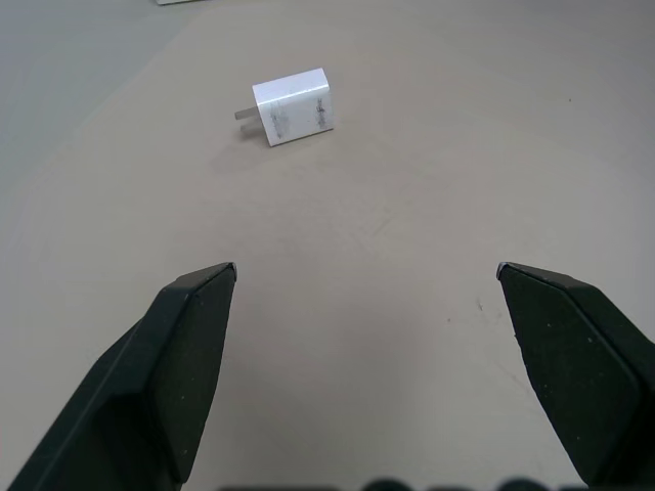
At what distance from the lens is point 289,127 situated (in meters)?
0.217

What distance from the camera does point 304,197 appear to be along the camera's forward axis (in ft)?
0.688

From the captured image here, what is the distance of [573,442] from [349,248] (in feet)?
0.417

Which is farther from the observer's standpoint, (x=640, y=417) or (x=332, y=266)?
(x=332, y=266)

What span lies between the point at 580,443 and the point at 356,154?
177mm

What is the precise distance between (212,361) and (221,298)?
0.048 feet

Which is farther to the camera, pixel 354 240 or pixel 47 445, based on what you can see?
pixel 354 240

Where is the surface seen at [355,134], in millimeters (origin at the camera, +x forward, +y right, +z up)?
(231, 16, 65)

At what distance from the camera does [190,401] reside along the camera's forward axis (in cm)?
7.2

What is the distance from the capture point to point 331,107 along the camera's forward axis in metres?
0.215

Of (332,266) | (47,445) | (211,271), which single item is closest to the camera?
(47,445)

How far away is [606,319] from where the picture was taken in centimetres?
6.8

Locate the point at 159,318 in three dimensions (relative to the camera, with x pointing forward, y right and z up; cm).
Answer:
(6.7, -2.8, -1.2)

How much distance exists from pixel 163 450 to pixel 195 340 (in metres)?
0.019

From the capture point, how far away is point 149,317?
6.7 centimetres

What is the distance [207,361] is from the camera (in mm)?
82

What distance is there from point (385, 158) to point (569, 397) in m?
0.166

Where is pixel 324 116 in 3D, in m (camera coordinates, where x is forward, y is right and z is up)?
(0.219, -0.002, 0.071)

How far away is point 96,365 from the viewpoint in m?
0.061

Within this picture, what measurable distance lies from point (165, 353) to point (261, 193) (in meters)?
0.157

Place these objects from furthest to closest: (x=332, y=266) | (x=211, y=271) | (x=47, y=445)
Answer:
(x=332, y=266) > (x=211, y=271) > (x=47, y=445)

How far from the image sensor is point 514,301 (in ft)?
0.314
